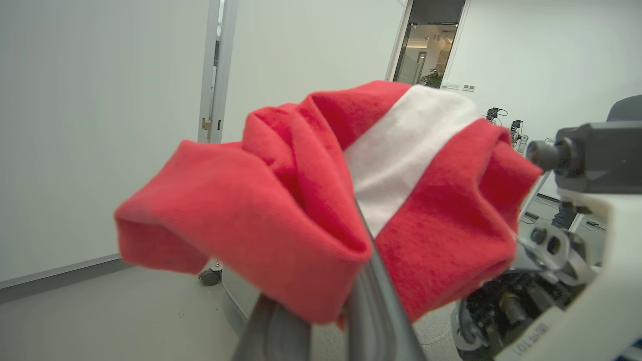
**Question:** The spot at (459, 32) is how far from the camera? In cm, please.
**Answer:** Around 365.2 cm.

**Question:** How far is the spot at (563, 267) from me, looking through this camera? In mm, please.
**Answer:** About 116 mm.

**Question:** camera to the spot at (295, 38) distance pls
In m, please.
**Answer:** Maybe 0.914 m.

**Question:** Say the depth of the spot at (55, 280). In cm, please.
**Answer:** About 65.2 cm.

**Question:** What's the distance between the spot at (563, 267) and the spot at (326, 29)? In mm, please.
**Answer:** Around 1098 mm, point to point.

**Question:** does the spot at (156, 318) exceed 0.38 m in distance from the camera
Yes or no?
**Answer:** yes

